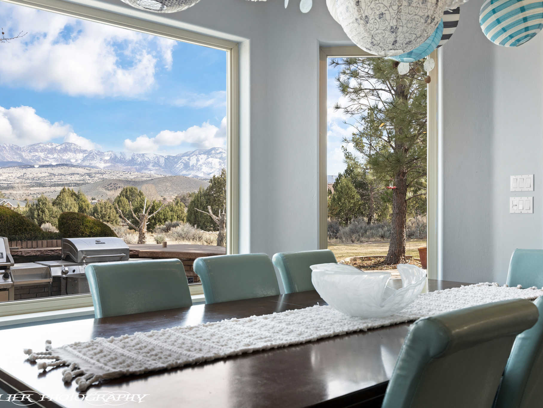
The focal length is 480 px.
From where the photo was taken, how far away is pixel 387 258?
365 cm

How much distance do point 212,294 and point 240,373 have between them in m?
1.03

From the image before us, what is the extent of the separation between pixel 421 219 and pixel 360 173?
57cm

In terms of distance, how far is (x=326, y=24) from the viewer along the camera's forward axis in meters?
3.57

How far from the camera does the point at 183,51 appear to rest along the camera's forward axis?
3.50 metres

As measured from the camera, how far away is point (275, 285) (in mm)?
2264

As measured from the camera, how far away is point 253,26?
11.8ft

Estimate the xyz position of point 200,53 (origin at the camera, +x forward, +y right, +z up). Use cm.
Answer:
(357, -53, 113)

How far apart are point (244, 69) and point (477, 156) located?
1.80 meters

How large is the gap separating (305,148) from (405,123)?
0.78 m

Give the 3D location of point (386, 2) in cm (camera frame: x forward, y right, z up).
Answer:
(139, 33, 59)

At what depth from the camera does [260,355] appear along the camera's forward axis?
119 cm

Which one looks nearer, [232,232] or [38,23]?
[38,23]

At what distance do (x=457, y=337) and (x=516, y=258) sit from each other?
6.54 feet

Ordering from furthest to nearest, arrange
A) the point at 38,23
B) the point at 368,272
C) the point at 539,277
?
the point at 38,23, the point at 539,277, the point at 368,272

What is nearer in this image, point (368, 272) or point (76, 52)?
point (368, 272)

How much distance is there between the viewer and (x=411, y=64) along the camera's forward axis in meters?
3.56

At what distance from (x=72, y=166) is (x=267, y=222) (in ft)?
4.61

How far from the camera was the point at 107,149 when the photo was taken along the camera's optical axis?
125 inches

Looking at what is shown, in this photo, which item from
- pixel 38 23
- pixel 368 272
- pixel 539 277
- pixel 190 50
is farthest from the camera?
pixel 190 50

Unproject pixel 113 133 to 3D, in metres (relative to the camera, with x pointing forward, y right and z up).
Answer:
(3.20, -1.06, 0.47)

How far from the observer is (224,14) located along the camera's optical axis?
11.3ft

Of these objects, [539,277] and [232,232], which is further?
[232,232]
